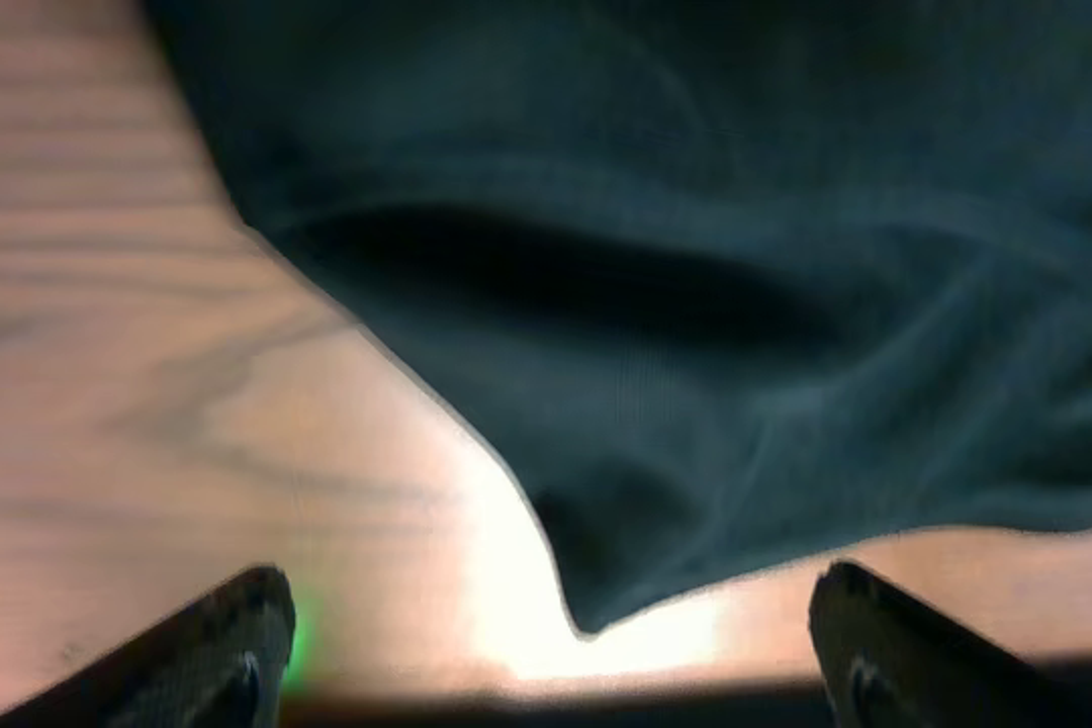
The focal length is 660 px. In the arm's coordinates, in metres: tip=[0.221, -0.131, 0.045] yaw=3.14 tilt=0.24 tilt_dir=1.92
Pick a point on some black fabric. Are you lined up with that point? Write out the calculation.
Black fabric: pixel (759, 243)
Where the gripper would land: (532, 379)
Offset right in the picture ≈ 0.044 m
Offset up in the picture ≈ 0.026 m
Picture right, in the arm's axes = (cos(yaw), sin(yaw)) = (cos(3.14), sin(3.14)) = (-1.000, 0.002)
Picture up, in the arm's axes = (-sin(yaw), cos(yaw)) = (-0.002, -1.000)
Move = offset right × picture right + offset up × picture up = 0.044 × (-1.000, 0.002) + 0.026 × (-0.002, -1.000) = (-0.044, -0.026) m
Goal = tip + move = (0.221, -0.131) + (-0.044, -0.026) = (0.177, -0.157) m
Length of the move = √((-0.044)² + (-0.026)²) = 0.051 m
Lined up (within 0.02 m)? 0.051 ≥ 0.02, so no
